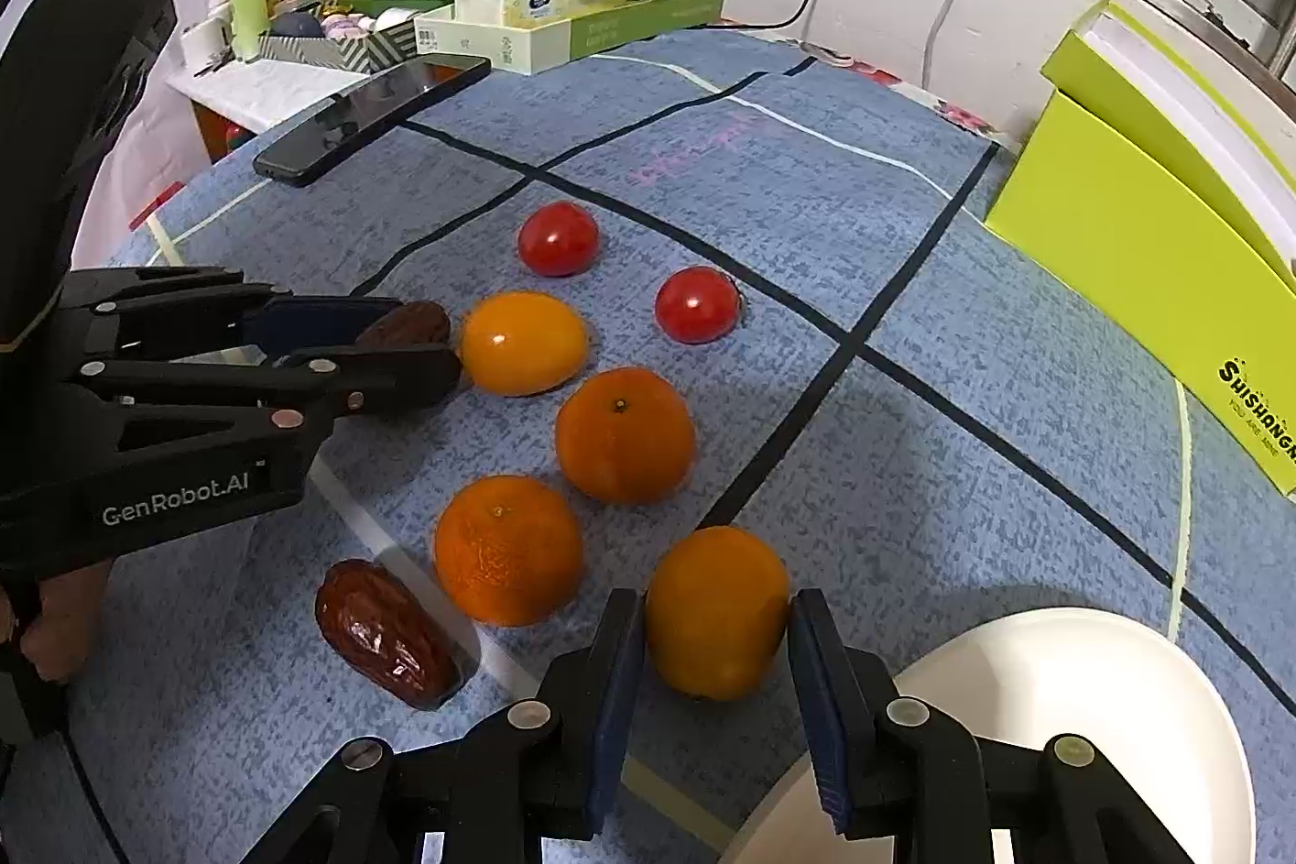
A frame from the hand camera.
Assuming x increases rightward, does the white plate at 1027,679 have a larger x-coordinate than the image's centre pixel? yes
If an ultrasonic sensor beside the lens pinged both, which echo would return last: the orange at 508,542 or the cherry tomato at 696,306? the cherry tomato
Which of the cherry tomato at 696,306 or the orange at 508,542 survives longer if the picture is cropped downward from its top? the orange
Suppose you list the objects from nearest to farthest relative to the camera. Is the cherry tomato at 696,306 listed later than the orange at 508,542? yes
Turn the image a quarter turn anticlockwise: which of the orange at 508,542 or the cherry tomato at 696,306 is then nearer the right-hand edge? the orange
